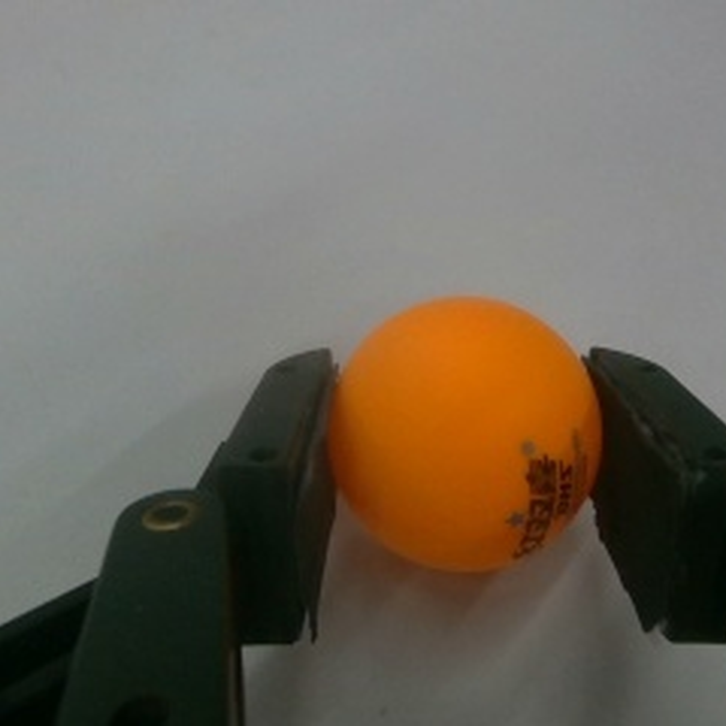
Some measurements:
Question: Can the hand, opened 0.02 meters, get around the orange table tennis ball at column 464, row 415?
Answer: Nope

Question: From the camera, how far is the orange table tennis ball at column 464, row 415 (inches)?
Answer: Roughly 2.7 inches

